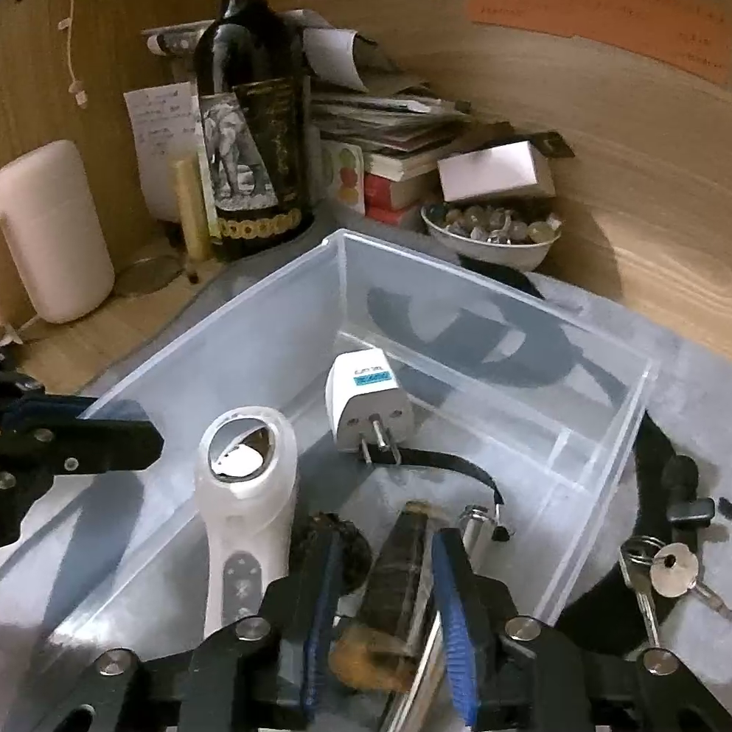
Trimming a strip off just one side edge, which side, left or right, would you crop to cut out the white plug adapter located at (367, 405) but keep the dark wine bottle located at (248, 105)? right
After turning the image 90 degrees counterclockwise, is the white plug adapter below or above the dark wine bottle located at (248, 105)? above
